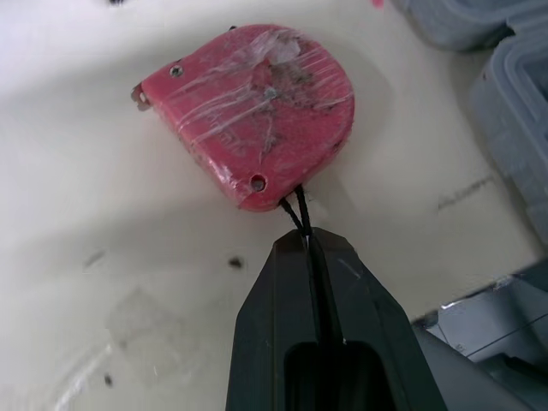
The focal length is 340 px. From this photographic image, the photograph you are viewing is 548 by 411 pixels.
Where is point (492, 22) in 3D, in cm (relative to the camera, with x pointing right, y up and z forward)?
(7.6, 6.5, 11.8)

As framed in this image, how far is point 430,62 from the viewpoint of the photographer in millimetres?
136

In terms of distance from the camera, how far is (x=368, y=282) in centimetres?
7.0

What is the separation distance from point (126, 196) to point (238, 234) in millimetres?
42

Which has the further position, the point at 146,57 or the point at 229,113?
the point at 146,57

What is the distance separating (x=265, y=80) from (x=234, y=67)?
1.1 centimetres

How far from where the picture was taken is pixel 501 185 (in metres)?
0.12

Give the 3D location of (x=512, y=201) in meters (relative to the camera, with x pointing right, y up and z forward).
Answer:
(0.086, 0.001, 0.123)

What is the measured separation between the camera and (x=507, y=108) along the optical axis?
109 millimetres

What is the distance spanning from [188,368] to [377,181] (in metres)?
0.09

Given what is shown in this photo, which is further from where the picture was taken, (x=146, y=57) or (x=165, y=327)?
(x=146, y=57)

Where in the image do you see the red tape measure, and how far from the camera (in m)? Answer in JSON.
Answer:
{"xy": [253, 107], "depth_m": 0.099}

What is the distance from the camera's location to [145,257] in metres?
0.11

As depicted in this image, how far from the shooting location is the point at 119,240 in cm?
11.4

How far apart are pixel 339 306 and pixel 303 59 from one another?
3.14 inches

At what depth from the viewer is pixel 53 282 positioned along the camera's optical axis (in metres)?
0.11

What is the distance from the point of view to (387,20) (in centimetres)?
14.1
